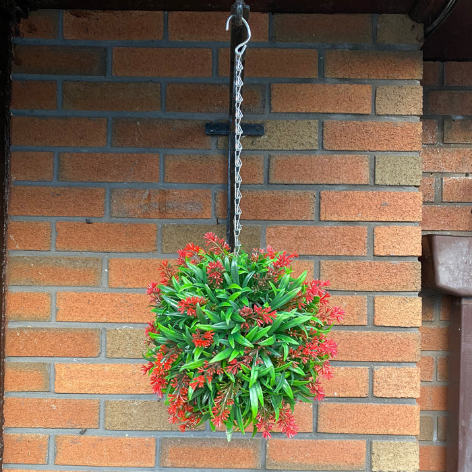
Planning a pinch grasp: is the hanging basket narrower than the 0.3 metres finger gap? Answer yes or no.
No
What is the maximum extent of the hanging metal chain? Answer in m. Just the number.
0.43
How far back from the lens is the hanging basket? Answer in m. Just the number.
0.99
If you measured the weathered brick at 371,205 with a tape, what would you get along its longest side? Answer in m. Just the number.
0.23
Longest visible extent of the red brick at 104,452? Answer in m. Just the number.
0.23
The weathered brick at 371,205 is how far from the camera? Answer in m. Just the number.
1.34
